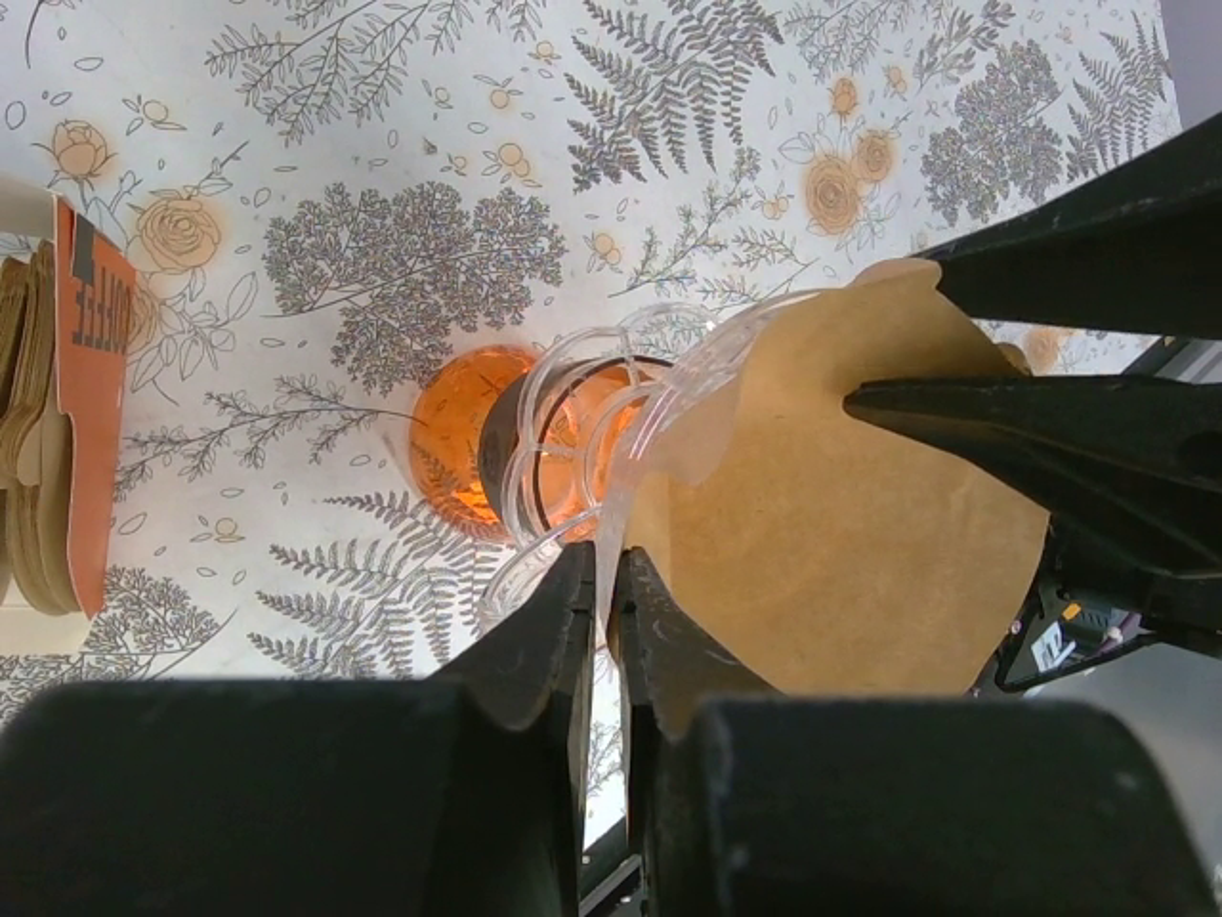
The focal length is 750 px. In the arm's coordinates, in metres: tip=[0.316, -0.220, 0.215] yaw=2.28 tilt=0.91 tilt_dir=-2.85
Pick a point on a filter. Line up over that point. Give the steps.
Filter: pixel (841, 518)
Spot straight below the gripper: (391, 482)
Error right in the picture: about 0.061 m
Error up in the picture: about 0.005 m, after correcting for the viewing angle (in raw pixels, the point is below the landing spot)
Picture right, in the arm's axes = (cos(yaw), sin(yaw)) = (cos(2.28), sin(2.28)) = (-0.651, 0.759)
Picture up, in the arm's axes = (-sin(yaw), cos(yaw)) = (-0.759, -0.651)
Move = error right * picture right + error up * picture up = 0.061 * (-0.651, 0.759) + 0.005 * (-0.759, -0.651) = (-0.044, 0.043) m
New position = tip + move = (0.316, -0.220) + (-0.044, 0.043) = (0.272, -0.177) m
Distance to move = sqrt((-0.044)^2 + 0.043^2) = 0.062 m
Lined up to begin with (within 0.02 m)? 0.062 >= 0.02, so no
